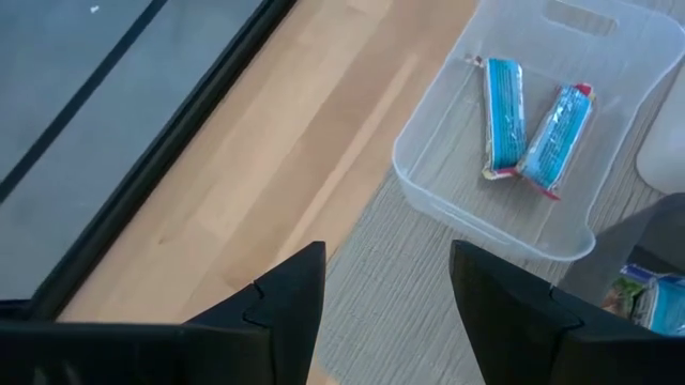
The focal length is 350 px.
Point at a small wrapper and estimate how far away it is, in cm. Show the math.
Pixel: (543, 165)
Edges: (538, 130), (576, 144)
Span in pixels = √((576 − 538)² + (144 − 130)²) = 40 px
Real span ≈ 3.2 cm
Distance = focal length × real span / span in pixels = 350 × 3.2 / 40 = 28.0 cm
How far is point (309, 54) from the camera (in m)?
0.370
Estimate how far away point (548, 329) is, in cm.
5.8
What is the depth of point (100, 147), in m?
1.143
